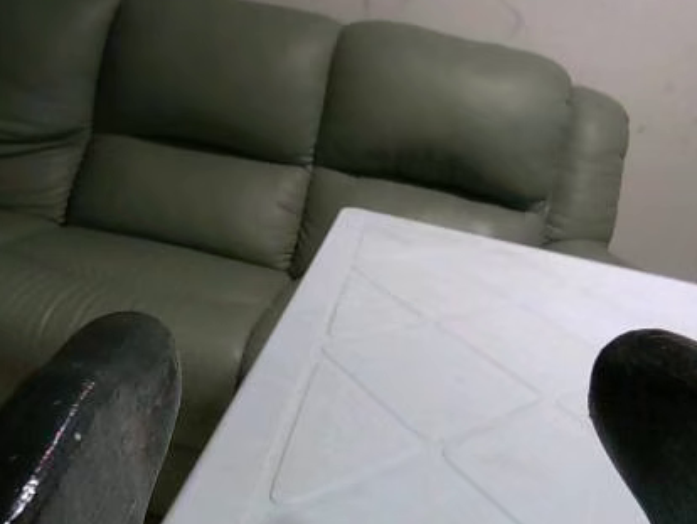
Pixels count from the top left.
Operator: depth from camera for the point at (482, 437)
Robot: It's roughly 35.1 centimeters from the lens.
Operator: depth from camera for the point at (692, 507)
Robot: It's roughly 7.7 centimeters from the lens.
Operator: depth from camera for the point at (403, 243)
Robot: It's roughly 68.9 centimeters from the lens.
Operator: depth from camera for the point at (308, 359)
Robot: It's roughly 39.7 centimeters from the lens.
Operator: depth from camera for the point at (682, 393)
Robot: It's roughly 8.0 centimeters from the lens.
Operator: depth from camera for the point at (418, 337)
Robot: It's roughly 46.2 centimeters from the lens.
